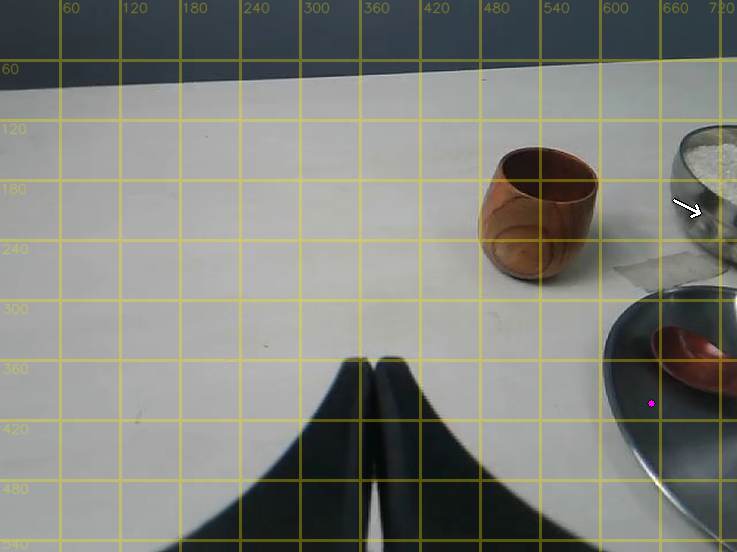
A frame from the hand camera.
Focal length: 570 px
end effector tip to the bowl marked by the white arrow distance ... 38.4 cm
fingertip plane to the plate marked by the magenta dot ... 18.6 cm
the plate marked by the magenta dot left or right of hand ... right
